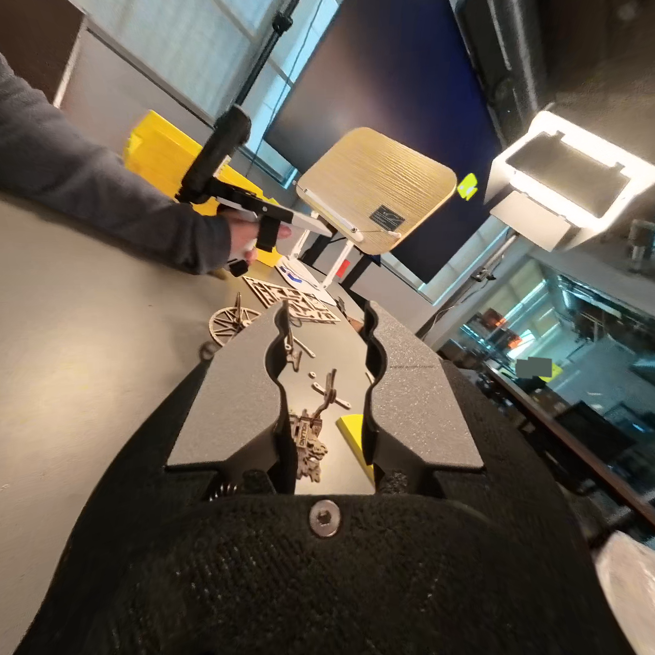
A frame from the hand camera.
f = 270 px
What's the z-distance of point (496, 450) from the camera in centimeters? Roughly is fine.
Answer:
7 cm
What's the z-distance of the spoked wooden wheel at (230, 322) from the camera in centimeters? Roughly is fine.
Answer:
26 cm
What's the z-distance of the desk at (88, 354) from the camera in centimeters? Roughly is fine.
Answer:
18 cm
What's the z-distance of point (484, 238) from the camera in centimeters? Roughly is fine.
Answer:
474 cm
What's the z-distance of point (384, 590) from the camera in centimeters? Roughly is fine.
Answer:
4 cm
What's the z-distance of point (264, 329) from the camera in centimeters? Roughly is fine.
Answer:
11 cm
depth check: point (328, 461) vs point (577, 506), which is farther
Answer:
Point (577, 506)
